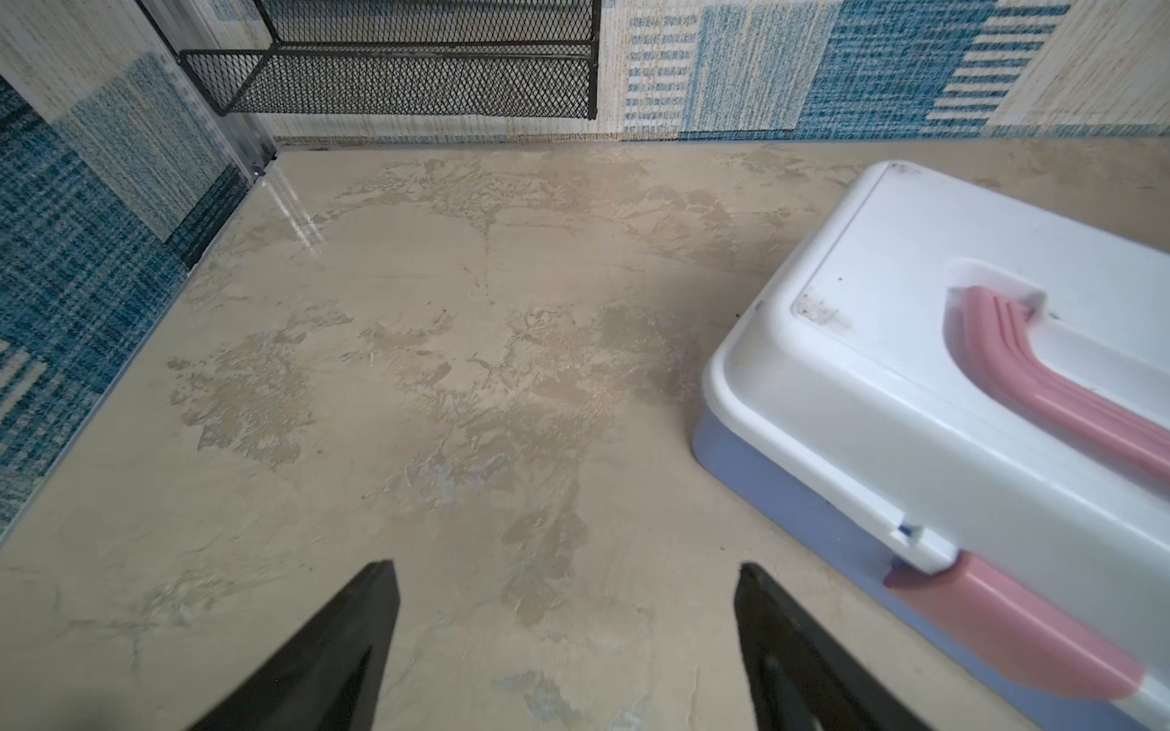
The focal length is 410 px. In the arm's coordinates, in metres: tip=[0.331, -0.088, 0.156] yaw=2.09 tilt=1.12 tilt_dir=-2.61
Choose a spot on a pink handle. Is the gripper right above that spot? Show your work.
Pink handle: at (1043, 391)
Where the gripper would land: (564, 644)
Gap right in the image ≈ 0.152 m
Gap up in the image ≈ 0.051 m
Image right, in the arm's axes = (cos(yaw), sin(yaw)) = (cos(2.09), sin(2.09)) = (-0.496, 0.868)
Image up, in the arm's axes = (-sin(yaw), cos(yaw)) = (-0.868, -0.496)
Move = gap right × image right + gap up × image up = 0.152 × (-0.496, 0.868) + 0.051 × (-0.868, -0.496) = (-0.120, 0.107) m
Target = tip + move = (0.331, -0.088) + (-0.120, 0.107) = (0.211, 0.019) m
Distance to move = √((-0.120)² + 0.107²) = 0.161 m
Lined up (within 0.02 m)? 0.161 ≥ 0.02, so no
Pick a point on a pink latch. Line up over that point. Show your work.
Pink latch: at (1013, 632)
Where the gripper would land: (564, 644)
Gap right in the image ≈ 0.155 m
Gap up in the image ≈ -0.003 m
Image right, in the arm's axes = (cos(yaw), sin(yaw)) = (cos(2.09), sin(2.09)) = (-0.496, 0.868)
Image up, in the arm's axes = (-sin(yaw), cos(yaw)) = (-0.868, -0.496)
Move = gap right × image right + gap up × image up = 0.155 × (-0.496, 0.868) + (-0.003) × (-0.868, -0.496) = (-0.074, 0.136) m
Target = tip + move = (0.331, -0.088) + (-0.074, 0.136) = (0.257, 0.048) m
Distance to move = √((-0.074)² + 0.136²) = 0.155 m
Lined up to begin with (within 0.02 m)? 0.155 ≥ 0.02, so no
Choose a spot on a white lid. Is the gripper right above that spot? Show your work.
White lid: at (918, 254)
Where the gripper would land: (564, 644)
Gap right in the image ≈ 0.146 m
Gap up in the image ≈ 0.112 m
Image right, in the arm's axes = (cos(yaw), sin(yaw)) = (cos(2.09), sin(2.09)) = (-0.496, 0.868)
Image up, in the arm's axes = (-sin(yaw), cos(yaw)) = (-0.868, -0.496)
Move = gap right × image right + gap up × image up = 0.146 × (-0.496, 0.868) + 0.112 × (-0.868, -0.496) = (-0.170, 0.071) m
Target = tip + move = (0.331, -0.088) + (-0.170, 0.071) = (0.161, -0.017) m
Distance to move = √((-0.170)² + 0.071²) = 0.184 m
Lined up (within 0.02 m)? 0.184 ≥ 0.02, so no
